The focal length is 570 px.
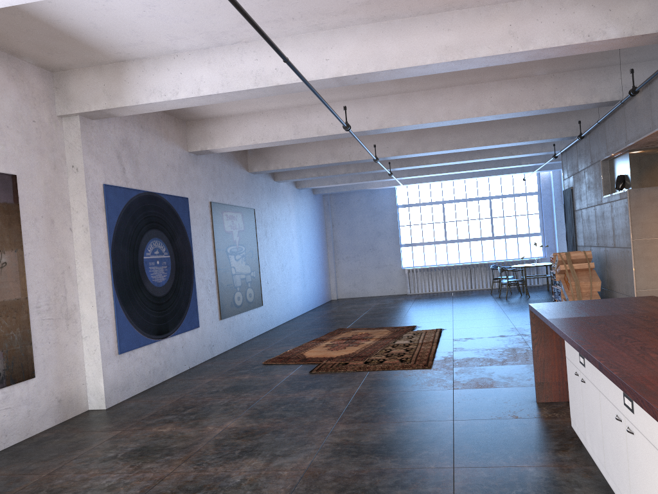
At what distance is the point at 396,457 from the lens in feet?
14.5

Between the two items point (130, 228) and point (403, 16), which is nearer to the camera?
point (403, 16)

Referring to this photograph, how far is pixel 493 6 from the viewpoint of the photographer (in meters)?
5.73

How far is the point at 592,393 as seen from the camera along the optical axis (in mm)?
3630

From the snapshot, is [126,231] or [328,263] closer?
[126,231]

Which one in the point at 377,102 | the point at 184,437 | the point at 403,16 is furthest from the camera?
the point at 377,102

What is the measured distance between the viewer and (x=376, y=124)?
8.86m

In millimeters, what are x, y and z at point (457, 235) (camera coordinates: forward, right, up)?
(18843, 3442, 806)

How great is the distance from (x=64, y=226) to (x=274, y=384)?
3.14 meters

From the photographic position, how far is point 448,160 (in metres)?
13.3

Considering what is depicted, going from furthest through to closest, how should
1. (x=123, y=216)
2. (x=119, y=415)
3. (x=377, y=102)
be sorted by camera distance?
1. (x=377, y=102)
2. (x=123, y=216)
3. (x=119, y=415)

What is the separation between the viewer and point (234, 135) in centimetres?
926

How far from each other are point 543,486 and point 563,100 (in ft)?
20.7

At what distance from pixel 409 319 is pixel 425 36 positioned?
300 inches

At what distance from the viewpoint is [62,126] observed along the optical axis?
6.69 meters

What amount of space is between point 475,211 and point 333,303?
18.2 feet

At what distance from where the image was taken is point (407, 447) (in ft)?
15.1

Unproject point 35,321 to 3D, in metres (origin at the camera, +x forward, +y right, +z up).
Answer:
(6.02, -3.36, -0.66)

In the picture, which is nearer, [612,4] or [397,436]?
[397,436]

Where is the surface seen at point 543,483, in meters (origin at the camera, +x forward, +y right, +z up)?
(3.73, 1.25, -1.47)

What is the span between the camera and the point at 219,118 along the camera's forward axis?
9.30 metres

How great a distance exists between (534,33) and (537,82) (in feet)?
9.63

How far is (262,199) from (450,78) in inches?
238
